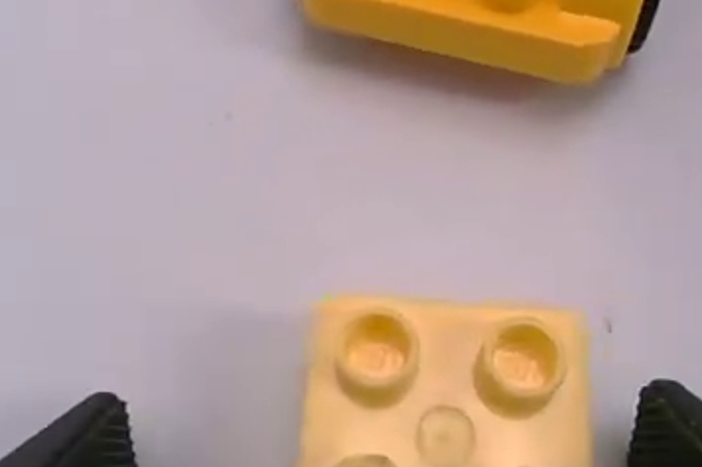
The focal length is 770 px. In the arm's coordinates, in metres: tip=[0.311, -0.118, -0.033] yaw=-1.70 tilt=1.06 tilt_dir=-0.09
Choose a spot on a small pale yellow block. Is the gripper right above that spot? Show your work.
Small pale yellow block: pixel (442, 442)
Going straight down, the gripper lands at: (383, 430)
Gap right in the image ≈ 0.007 m
Gap up in the image ≈ -0.005 m
Image right, in the arm's axes = (cos(yaw), sin(yaw)) = (cos(-1.70), sin(-1.70)) = (-0.129, -0.992)
Image up, in the arm's axes = (-sin(yaw), cos(yaw)) = (0.992, -0.129)
Move = gap right × image right + gap up × image up = 0.007 × (-0.129, -0.992) + (-0.005) × (0.992, -0.129) = (-0.006, -0.006) m
Target = tip + move = (0.311, -0.118) + (-0.006, -0.006) = (0.305, -0.124) m
Distance to move = √((-0.006)² + (-0.006)²) = 0.008 m
Lined up (within 0.02 m)? 0.008 < 0.02, so yes
